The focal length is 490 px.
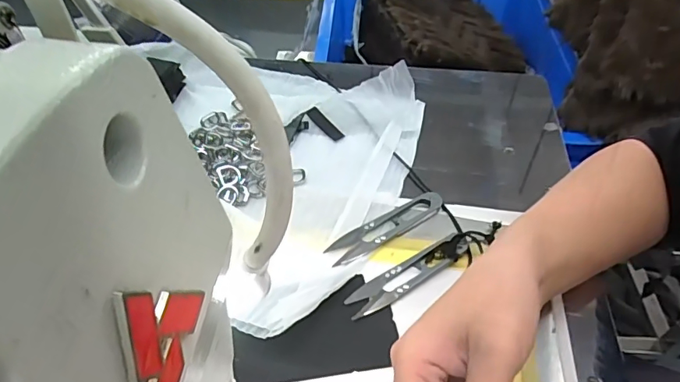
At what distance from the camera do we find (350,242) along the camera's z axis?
0.371 m

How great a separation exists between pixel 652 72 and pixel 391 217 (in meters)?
0.350

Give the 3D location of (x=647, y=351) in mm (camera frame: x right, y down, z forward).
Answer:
(585, 305, 935)

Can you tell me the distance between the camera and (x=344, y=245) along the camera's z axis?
0.368 m

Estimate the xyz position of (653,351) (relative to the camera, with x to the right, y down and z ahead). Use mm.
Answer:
(598, 307, 937)

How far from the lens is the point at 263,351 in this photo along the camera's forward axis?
31.7 cm

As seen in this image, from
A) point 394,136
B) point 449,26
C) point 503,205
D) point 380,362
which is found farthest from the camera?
point 449,26

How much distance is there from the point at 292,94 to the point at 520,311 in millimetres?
325

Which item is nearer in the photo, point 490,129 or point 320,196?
point 320,196

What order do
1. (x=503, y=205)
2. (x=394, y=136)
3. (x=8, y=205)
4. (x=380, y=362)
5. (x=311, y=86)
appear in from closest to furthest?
(x=8, y=205), (x=380, y=362), (x=503, y=205), (x=394, y=136), (x=311, y=86)

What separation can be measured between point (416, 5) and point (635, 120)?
0.444 m

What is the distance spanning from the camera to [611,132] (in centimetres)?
55.6

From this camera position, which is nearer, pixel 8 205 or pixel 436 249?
pixel 8 205

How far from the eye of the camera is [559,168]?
1.426 feet

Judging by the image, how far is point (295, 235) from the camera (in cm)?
37.0

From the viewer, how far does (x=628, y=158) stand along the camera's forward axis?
360 mm

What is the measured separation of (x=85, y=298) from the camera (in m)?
0.086

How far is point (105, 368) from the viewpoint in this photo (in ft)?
0.304

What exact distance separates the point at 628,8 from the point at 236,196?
468 mm

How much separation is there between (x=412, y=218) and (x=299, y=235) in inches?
3.56

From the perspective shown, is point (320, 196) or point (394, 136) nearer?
point (320, 196)

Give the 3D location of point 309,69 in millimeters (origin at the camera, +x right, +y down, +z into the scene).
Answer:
(-32, -130, 525)

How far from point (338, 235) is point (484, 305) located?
155mm
